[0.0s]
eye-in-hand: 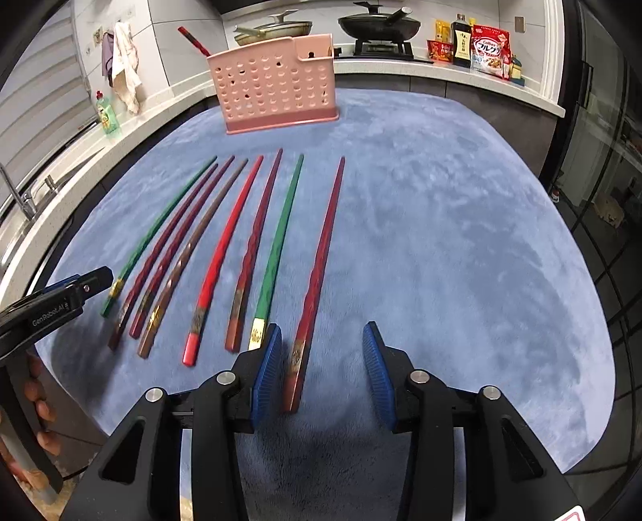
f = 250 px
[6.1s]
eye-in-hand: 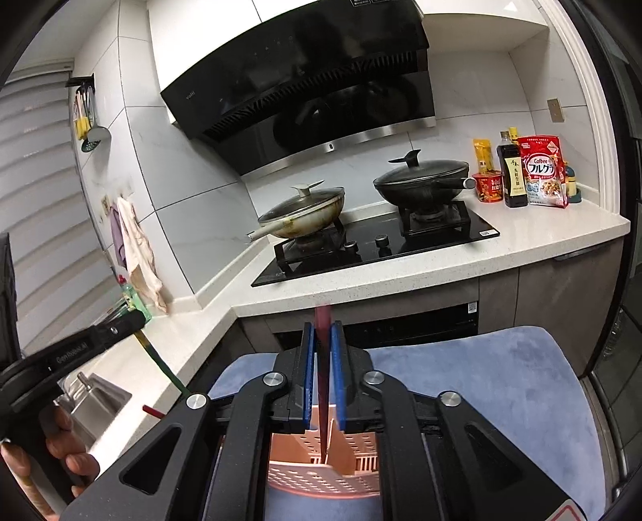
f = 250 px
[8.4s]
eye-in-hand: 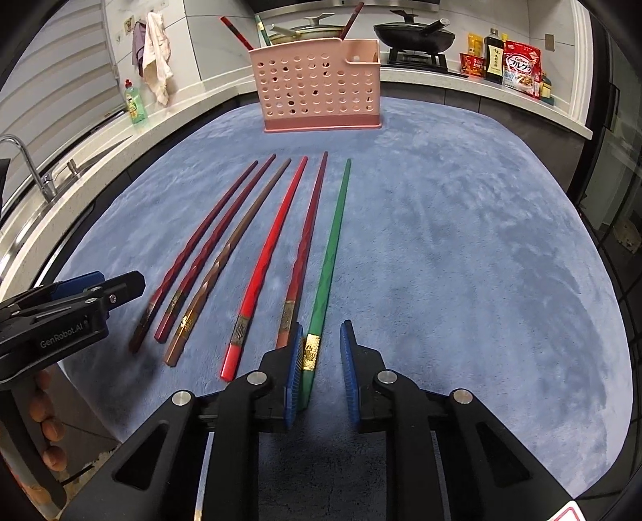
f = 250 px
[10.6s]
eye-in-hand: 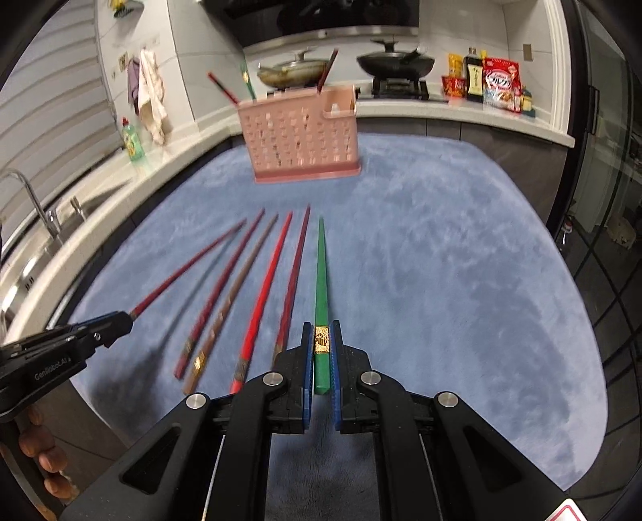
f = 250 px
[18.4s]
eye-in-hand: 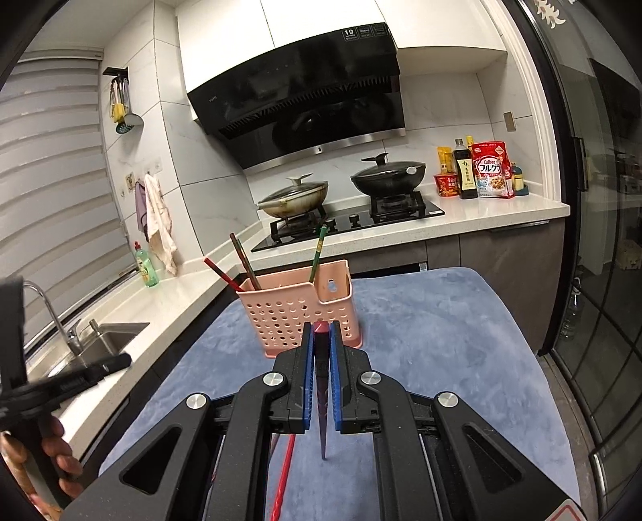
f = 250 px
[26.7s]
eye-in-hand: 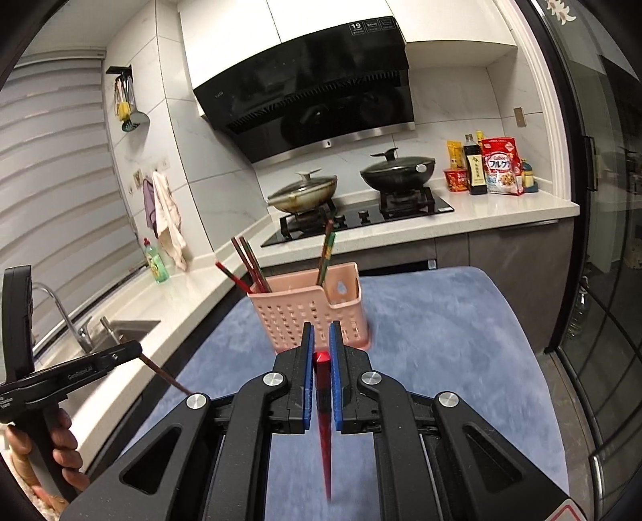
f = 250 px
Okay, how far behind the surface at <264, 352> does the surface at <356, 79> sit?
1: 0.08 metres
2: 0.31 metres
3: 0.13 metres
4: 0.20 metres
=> 2
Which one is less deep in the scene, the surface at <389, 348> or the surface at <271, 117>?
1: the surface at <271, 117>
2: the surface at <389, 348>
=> 2
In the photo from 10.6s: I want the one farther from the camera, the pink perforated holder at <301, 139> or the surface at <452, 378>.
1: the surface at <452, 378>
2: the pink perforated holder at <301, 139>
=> 2
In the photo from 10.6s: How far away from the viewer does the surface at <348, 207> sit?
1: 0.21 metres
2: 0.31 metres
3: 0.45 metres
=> 2
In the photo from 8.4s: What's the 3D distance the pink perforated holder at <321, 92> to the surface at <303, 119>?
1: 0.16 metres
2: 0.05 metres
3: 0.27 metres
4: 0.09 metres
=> 2
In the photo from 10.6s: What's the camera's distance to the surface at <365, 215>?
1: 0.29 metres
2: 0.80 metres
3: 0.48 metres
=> 1
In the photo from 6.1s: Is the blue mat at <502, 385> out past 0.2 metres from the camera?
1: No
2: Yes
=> 2
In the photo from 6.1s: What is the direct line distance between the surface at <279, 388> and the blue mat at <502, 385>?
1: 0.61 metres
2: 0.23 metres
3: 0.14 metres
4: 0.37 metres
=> 4
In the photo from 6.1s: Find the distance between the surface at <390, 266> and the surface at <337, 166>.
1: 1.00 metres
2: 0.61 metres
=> 2
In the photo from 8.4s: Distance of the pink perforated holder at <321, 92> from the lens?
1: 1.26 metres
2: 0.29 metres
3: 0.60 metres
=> 2
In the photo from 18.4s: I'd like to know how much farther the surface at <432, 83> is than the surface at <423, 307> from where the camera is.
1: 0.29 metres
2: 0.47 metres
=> 2
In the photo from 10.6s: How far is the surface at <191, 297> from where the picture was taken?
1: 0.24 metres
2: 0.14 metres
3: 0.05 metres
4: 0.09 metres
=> 1
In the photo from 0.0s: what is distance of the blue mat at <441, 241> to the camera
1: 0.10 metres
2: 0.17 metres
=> 2
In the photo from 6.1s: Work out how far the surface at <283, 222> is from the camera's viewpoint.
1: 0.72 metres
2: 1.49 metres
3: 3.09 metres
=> 1
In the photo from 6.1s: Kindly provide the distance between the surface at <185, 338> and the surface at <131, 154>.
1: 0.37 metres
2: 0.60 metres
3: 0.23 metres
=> 2
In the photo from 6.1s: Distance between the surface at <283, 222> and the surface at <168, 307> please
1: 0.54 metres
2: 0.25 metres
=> 1
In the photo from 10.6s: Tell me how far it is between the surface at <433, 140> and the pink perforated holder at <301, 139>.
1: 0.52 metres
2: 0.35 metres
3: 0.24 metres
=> 2
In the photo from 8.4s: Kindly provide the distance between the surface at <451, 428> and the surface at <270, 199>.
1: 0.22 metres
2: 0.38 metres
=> 1
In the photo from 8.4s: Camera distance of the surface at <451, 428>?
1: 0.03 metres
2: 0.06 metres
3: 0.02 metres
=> 2
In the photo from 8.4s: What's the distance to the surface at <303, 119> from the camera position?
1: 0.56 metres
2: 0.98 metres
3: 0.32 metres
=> 3
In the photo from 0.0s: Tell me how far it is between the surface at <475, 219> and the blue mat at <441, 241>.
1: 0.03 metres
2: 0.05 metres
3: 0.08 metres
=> 2
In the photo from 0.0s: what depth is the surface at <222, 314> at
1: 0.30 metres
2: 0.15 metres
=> 2
